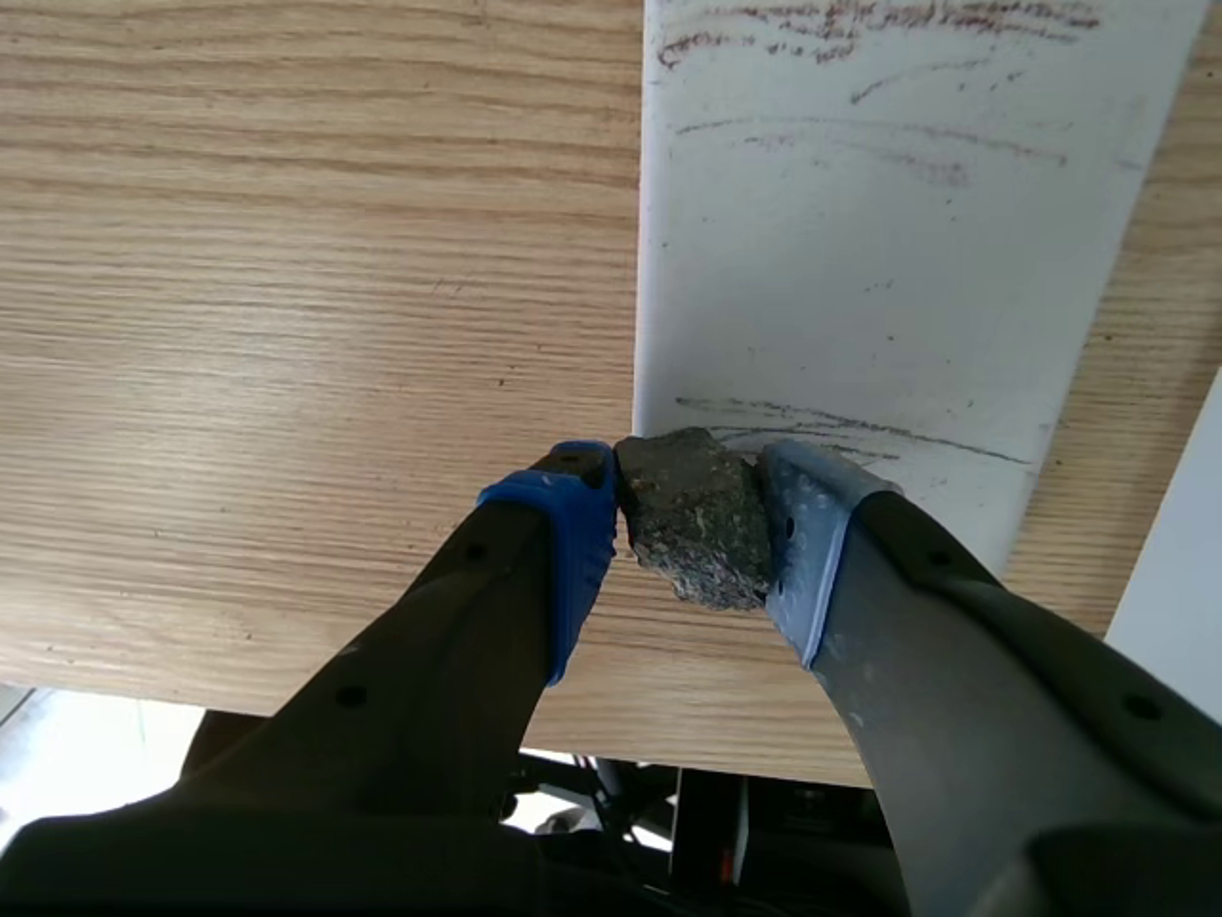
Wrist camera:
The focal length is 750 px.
To grasp the rough dark grey mineral at pixel [690, 495], what opening width is needed? Reply in plain English.
=> 2.3cm or so.
